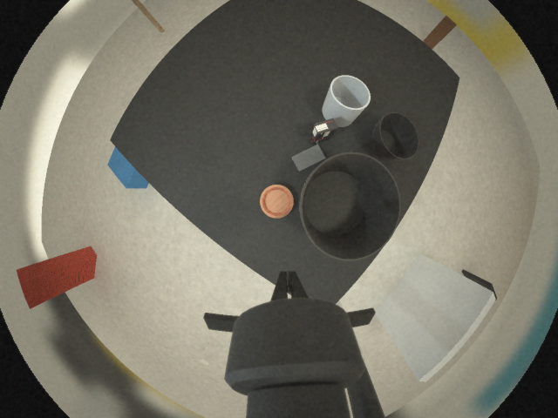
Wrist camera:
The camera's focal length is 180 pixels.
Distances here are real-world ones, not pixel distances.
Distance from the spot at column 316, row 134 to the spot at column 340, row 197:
13.8 cm
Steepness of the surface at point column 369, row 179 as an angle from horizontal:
82°
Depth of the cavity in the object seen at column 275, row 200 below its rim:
0.9 cm
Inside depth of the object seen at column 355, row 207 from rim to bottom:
11.3 cm
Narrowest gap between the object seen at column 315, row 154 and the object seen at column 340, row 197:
2.2 cm
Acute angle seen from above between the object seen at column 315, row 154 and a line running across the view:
28°
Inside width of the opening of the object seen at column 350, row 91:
7.0 cm
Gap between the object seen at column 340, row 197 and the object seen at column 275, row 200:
1.7 cm
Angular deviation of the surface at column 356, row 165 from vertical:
7°
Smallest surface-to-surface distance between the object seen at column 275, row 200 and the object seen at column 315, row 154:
4.2 cm
